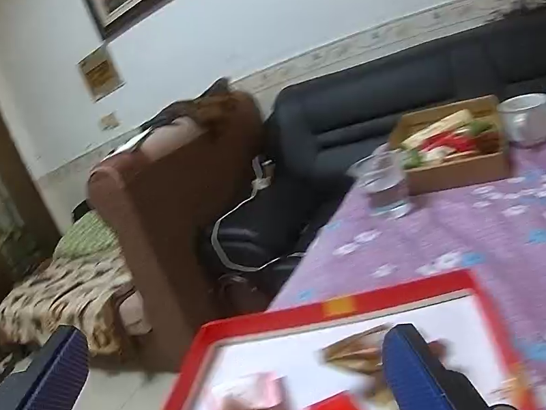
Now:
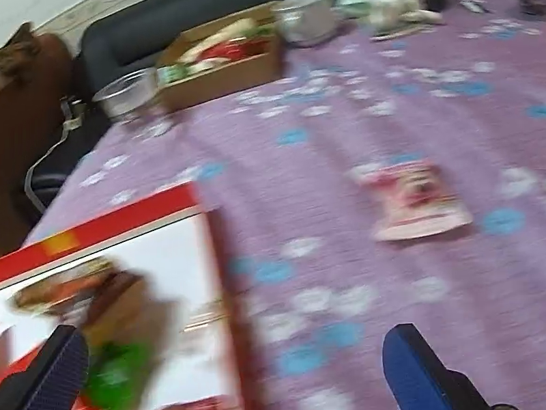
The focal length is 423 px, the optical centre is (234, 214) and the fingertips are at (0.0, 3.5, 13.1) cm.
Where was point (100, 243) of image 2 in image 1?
[379, 311]
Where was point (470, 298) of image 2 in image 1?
out of view
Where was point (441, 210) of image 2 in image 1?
out of view
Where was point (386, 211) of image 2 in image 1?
out of view
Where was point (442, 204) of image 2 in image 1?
out of view
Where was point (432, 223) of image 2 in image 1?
out of view
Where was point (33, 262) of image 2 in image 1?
[306, 319]
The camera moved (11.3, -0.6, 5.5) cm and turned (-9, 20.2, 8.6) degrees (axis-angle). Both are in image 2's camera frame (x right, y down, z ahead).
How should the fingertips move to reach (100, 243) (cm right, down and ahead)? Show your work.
Match in image 1: (379, 311)
Lens distortion: too large to triangulate
Estimated depth: about 33.1 cm
Right of the camera: about -10.9 cm
Down from the camera: about 2.4 cm
Offset = (right, down, depth) - fingertips = (-10.9, 2.4, 33.1) - (0.0, 3.5, 13.1) = (-10.9, -1.1, 20.0) cm
Between the fingers? no
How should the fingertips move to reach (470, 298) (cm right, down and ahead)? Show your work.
Match in image 1: out of view, so can't triangulate
Estimated depth: about 18.3 cm
Right of the camera: about 11.7 cm
Down from the camera: about 4.2 cm
Offset = (right, down, depth) - fingertips = (11.7, 4.2, 18.3) - (0.0, 3.5, 13.1) = (11.7, 0.7, 5.2) cm
Between the fingers? no
